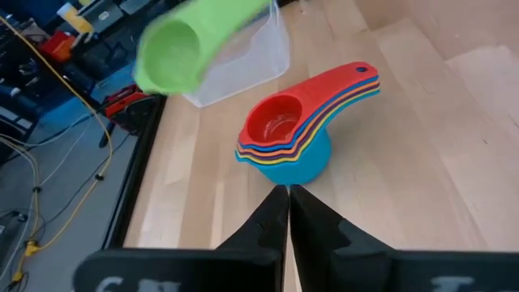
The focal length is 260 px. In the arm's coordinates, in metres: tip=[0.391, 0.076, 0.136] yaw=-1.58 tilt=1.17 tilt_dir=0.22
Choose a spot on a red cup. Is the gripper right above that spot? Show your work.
Red cup: pixel (276, 122)
Spot straight below the gripper: (361, 285)
Offset right in the picture ~ -0.038 m
Offset up in the picture ~ 0.152 m
Picture right, in the arm's axes = (cos(yaw), sin(yaw)) = (cos(-1.58), sin(-1.58)) = (-0.009, -1.000)
Picture up, in the arm's axes = (-sin(yaw), cos(yaw)) = (1.000, -0.009)
Move = offset right * picture right + offset up * picture up = -0.038 * (-0.009, -1.000) + 0.152 * (1.000, -0.009) = (0.152, 0.037) m
Target = tip + move = (0.391, 0.076) + (0.152, 0.037) = (0.543, 0.113) m
Length of the move = sqrt(0.152**2 + 0.037**2) = 0.156 m
Lined up (within 0.02 m)? 0.156 >= 0.02, so no
